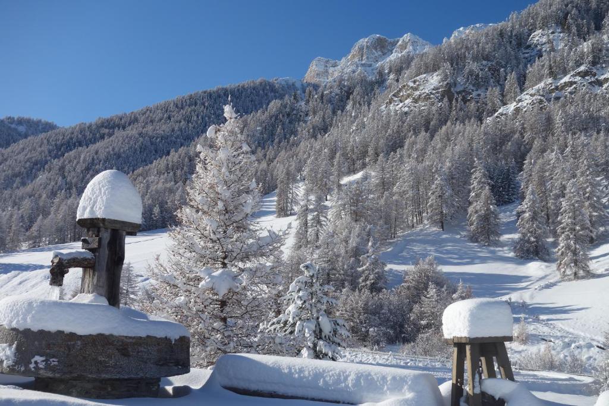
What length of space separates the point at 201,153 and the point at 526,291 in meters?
35.1

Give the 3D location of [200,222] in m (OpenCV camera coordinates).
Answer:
(-2.34, 0.44, 9.61)

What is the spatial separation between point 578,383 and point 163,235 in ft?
221

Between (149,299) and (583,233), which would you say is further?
(583,233)

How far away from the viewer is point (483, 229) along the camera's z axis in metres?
51.2

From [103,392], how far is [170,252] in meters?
6.51

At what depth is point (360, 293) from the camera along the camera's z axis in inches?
1379

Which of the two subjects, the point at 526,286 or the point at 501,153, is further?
the point at 501,153

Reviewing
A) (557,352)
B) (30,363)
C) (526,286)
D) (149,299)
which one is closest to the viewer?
(30,363)

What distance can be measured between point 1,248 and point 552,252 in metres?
79.1

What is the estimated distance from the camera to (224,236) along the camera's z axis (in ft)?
31.3

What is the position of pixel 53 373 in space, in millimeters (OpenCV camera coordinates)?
(-2186, 1488, 3709)

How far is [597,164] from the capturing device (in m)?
57.4

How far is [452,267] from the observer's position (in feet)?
146

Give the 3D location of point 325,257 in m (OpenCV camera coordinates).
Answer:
(1.84, 4.85, 38.16)

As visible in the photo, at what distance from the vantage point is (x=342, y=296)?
3362cm

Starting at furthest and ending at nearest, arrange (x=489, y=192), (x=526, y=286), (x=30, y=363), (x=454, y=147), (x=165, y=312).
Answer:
(x=454, y=147), (x=489, y=192), (x=526, y=286), (x=165, y=312), (x=30, y=363)

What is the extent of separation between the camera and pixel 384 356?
1903 cm

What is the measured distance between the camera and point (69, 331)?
378 centimetres

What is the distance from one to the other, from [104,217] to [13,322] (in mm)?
1294

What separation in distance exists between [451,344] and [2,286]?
160 feet

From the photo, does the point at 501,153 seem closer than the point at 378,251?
No

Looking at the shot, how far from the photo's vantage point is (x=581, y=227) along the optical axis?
41688 mm
